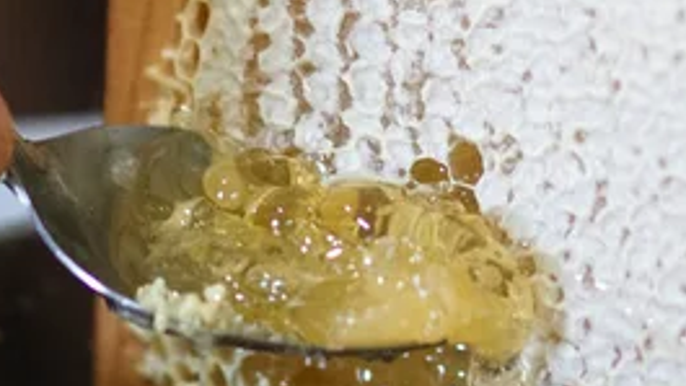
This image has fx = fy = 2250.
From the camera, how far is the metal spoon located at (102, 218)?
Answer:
Somewhere near 27.2 cm.
